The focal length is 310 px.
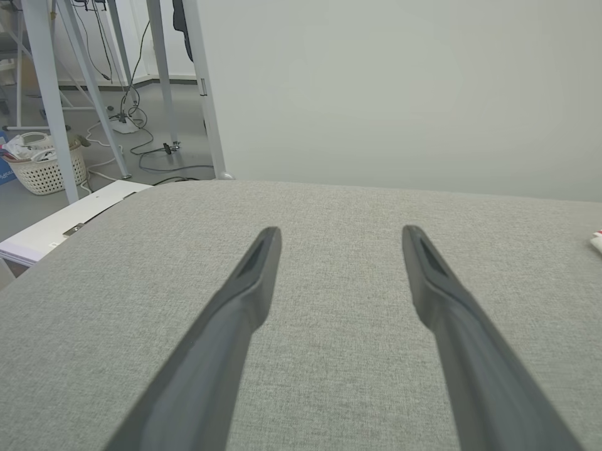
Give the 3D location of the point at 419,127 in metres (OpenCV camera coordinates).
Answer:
(0.232, -0.192, 0.572)

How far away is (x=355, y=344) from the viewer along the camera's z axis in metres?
0.22

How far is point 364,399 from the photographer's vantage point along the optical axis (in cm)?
18.7

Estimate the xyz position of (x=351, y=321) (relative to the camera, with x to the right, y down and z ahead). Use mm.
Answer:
(39, 73, 232)

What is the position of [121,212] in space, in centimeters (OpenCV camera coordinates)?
(-22.8, -1.8, 40.7)

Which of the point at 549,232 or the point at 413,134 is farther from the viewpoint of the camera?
the point at 413,134

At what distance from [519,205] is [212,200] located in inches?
15.76

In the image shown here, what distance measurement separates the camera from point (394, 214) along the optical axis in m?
0.35

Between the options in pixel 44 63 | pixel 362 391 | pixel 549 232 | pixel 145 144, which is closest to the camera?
pixel 362 391

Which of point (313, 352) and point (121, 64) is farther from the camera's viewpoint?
point (121, 64)

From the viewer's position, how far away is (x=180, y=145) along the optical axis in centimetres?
161.7

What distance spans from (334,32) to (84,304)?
53.0 centimetres

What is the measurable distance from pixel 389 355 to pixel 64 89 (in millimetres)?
3235

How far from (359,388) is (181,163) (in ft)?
4.67

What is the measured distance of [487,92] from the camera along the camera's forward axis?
1.665ft

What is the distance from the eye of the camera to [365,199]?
0.39 meters

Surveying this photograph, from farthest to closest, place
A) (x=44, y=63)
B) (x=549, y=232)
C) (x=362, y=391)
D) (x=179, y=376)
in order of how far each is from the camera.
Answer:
(x=44, y=63) > (x=549, y=232) > (x=362, y=391) > (x=179, y=376)

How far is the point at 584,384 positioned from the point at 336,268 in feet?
0.63

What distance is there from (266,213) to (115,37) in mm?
2486

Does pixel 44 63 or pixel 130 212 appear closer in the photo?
pixel 130 212

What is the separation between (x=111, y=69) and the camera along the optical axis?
2344 millimetres

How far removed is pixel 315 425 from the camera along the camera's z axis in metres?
0.18

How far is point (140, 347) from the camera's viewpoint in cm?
22.9
